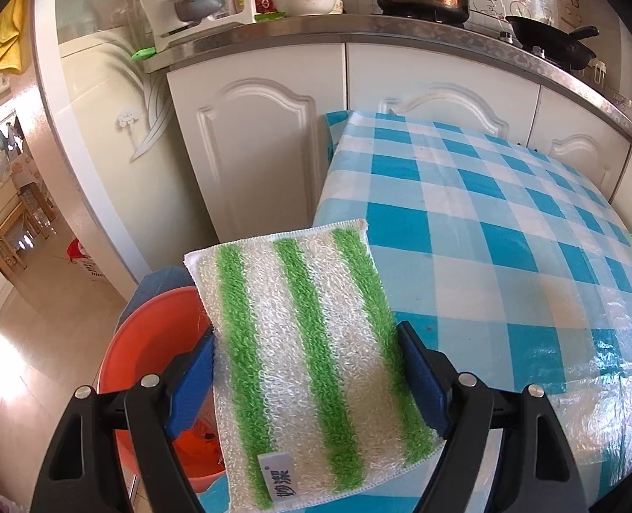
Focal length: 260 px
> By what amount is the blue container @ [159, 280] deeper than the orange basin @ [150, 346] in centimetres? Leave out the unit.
6.3
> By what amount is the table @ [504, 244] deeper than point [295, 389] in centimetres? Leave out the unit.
10.7
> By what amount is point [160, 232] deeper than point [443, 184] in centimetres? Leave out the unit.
37.8
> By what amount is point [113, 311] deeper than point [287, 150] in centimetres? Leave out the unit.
30.1
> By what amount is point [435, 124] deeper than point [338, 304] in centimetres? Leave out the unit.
30.6
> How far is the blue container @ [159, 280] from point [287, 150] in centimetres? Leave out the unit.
38.1
